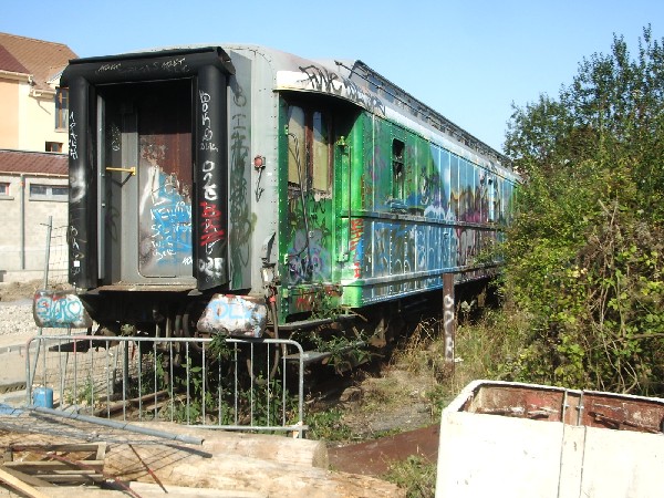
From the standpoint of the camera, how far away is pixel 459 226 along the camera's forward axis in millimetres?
12242

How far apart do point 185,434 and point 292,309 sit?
1863 millimetres

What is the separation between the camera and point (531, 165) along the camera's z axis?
37.8 ft

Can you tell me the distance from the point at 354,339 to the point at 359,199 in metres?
1.43

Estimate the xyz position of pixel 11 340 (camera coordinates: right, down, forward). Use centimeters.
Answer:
(-602, 172, 1364)

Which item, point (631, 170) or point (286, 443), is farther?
point (631, 170)

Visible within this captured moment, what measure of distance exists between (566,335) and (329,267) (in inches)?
110

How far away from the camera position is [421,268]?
9.67 metres

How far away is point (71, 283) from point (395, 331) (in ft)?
15.0

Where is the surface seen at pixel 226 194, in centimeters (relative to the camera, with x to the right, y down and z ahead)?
(-88, -46, 604)

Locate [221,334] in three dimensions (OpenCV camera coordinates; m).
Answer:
(-0.90, 0.70, 5.93)

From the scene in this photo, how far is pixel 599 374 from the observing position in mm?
5039

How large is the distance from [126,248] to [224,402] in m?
1.70

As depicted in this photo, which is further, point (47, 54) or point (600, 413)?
point (47, 54)

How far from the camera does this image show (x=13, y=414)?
5.00 m

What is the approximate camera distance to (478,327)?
11.5m

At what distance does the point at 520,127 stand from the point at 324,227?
15.8 meters

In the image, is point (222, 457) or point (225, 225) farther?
point (225, 225)

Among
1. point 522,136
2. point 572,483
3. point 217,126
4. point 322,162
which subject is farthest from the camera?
point 522,136

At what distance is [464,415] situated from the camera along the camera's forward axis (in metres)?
3.38

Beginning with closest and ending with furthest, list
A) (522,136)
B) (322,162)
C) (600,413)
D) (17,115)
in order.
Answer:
(600,413) < (322,162) < (522,136) < (17,115)

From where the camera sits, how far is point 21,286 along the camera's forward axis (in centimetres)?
2567

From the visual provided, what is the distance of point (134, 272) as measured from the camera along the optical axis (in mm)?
6805
